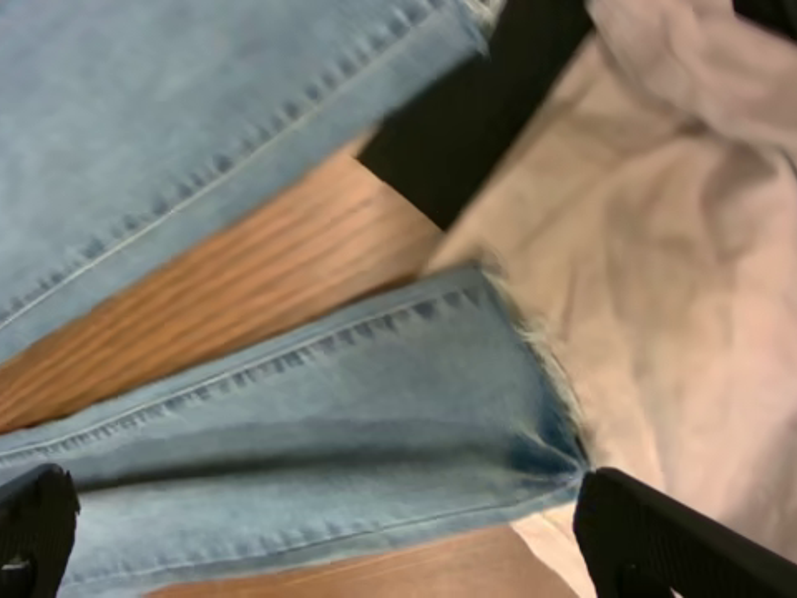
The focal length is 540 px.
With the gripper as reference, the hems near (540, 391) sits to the right.
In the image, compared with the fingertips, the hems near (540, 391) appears higher.
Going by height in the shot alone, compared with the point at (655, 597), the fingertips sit higher.
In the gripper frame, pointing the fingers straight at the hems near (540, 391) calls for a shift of 10 cm to the right and 8 cm down.
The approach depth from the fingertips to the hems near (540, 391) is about 15 cm.
